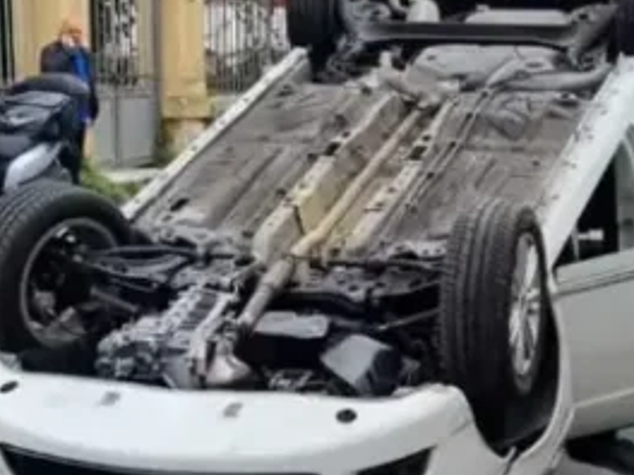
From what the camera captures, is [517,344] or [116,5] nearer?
[517,344]

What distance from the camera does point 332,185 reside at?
225 inches

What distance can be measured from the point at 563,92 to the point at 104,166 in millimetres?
10445

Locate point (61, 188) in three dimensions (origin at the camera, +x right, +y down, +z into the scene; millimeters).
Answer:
(-847, -163, 5401)

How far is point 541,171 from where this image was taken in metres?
5.66

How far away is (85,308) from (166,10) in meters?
12.5

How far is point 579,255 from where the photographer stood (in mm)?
6289

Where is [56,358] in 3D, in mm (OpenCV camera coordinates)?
(-815, 383, 5091)

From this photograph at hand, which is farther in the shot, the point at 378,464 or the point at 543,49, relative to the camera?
the point at 543,49

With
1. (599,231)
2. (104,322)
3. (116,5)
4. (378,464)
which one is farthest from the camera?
(116,5)

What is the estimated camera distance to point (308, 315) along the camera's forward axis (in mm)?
4918

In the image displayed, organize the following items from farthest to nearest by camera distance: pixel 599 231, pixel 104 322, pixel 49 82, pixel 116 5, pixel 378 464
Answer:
pixel 116 5 > pixel 49 82 > pixel 599 231 > pixel 104 322 > pixel 378 464

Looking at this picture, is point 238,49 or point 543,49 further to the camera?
point 238,49

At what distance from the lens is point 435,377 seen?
15.5 ft

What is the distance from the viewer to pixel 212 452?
4353mm

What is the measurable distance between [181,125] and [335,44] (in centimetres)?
1065

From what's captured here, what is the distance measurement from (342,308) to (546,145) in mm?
1357

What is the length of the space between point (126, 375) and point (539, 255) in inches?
51.5

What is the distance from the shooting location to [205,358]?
4.71 metres

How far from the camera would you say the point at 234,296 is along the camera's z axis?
5.10 m

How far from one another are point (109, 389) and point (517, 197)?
1.63 m

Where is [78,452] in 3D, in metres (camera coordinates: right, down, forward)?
(-0.66, 0.60, 4.49)

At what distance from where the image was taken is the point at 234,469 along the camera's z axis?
4339mm
